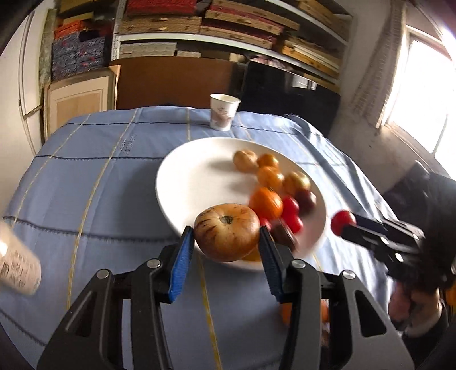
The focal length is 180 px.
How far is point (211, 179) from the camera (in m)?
0.282
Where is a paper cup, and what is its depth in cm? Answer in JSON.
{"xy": [224, 106], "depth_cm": 38.7}
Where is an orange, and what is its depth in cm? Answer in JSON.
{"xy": [266, 203], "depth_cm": 21.0}
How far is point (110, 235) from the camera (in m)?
0.177
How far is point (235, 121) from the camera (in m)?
0.496
